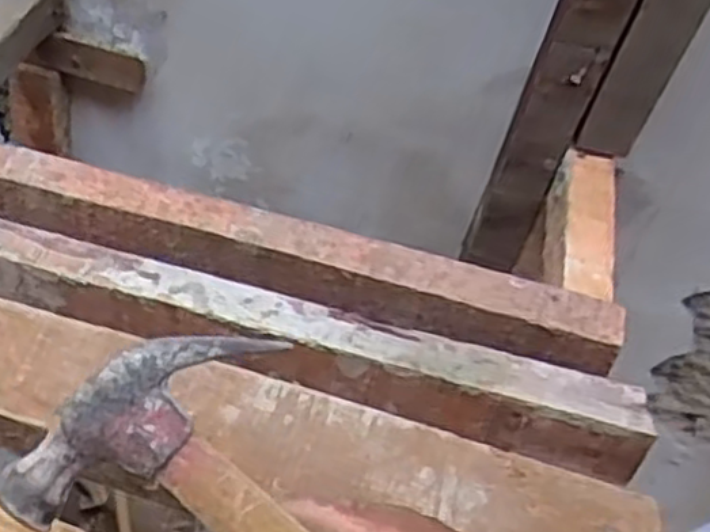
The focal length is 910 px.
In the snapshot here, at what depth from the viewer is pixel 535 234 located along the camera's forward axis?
822 mm

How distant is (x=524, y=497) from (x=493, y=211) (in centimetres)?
36.9

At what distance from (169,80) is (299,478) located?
583 mm

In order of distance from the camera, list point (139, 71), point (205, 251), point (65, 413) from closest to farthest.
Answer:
point (65, 413) → point (205, 251) → point (139, 71)

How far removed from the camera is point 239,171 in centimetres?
102.2

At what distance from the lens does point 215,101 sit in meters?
0.967

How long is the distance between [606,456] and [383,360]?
136 millimetres

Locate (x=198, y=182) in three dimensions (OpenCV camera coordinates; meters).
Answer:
(-0.180, -0.095, 1.030)

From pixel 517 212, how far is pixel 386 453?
377mm

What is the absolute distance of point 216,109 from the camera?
97.3 cm

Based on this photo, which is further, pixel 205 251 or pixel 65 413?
pixel 205 251

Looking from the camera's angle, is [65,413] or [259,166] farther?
[259,166]

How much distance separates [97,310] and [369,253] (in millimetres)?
179

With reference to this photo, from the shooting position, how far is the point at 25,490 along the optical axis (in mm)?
344

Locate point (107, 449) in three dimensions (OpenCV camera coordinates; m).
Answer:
(-0.099, 0.073, 0.353)

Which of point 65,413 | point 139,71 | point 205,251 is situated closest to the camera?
point 65,413

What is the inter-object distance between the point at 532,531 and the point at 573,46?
0.370m

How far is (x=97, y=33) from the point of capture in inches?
36.76

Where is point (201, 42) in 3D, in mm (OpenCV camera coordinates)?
(-158, -227, 920)

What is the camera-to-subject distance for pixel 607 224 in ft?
2.393

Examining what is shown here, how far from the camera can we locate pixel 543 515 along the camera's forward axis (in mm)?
496

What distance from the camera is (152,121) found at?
98.3 centimetres
